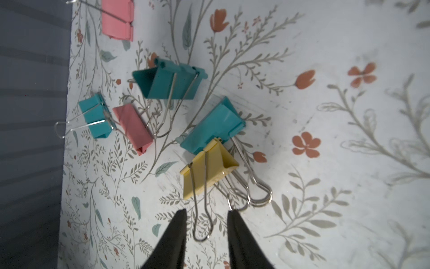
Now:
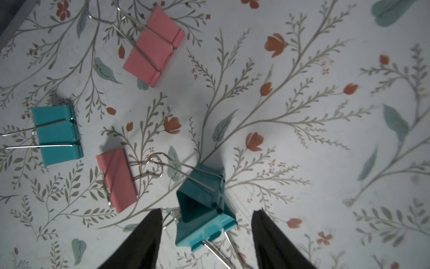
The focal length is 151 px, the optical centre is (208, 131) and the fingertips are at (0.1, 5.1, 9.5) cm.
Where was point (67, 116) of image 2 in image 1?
[98, 101]
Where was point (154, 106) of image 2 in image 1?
[138, 56]
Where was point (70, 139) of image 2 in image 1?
[104, 116]
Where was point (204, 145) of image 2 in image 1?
[180, 59]
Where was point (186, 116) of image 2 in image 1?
[159, 45]
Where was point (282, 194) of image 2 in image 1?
[273, 52]
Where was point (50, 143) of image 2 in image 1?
[92, 121]
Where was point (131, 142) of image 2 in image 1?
[136, 97]
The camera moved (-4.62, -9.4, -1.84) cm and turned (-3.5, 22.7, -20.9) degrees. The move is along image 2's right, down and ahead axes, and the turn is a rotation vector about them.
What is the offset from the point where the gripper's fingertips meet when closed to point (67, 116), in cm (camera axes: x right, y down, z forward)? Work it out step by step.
Match in image 1: (98, 101)
Lens distortion: small
Corrected for the turn = (98, 101) rotated by (3.5, -22.7, 20.9) degrees = (-9, 0)
Shift in y = 0 − 116 = -116 px
Pixels from centre = 0 − 131 = -131 px
Depth = (focal length × move down − pixels from centre × move ahead) ÷ shift = (151 × (-9.4) − (-131) × (-1.84)) ÷ (-116) = (-1419.4 − 241.04) ÷ (-116) = -1660.44 ÷ (-116) = 14.3 cm
Right of the camera = (x − centre x) × depth ÷ focal length = (67 − 208) × 14.3 ÷ 151 = -13.4 cm
Down from the camera = (y − centre y) × depth ÷ focal length = (116 − 131) × 14.3 ÷ 151 = -1.4 cm
From the fingertips = (right, down, depth) − fingertips = (-13.4, -1.4, 14.3) − (0.1, 5.1, 9.5) = (-13.5, -6.5, 4.8) cm
If I closed now, would that point be between the fingertips? no
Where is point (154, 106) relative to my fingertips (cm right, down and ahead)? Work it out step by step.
Match in image 1: (138, 56)
Lens distortion: small
Corrected for the turn = (138, 56) rotated by (3.5, -22.7, 20.9) degrees = (90, -20)
Shift in y = -20 − 106 = -126 px
Pixels from centre = -20 − 131 = -151 px
Depth = (focal length × move down − pixels from centre × move ahead) ÷ shift = (151 × (-9.4) − (-151) × (-1.84)) ÷ (-126) = (-1419.4 − 277.84) ÷ (-126) = -1697.24 ÷ (-126) = 13.5 cm
Right of the camera = (x − centre x) × depth ÷ focal length = (154 − 208) × 13.5 ÷ 151 = -4.8 cm
Down from the camera = (y − centre y) × depth ÷ focal length = (106 − 131) × 13.5 ÷ 151 = -2.2 cm
From the fingertips = (right, down, depth) − fingertips = (-4.8, -2.2, 13.5) − (0.1, 5.1, 9.5) = (-4.9, -7.3, 4.0) cm
If I closed now, would that point be between the fingertips? no
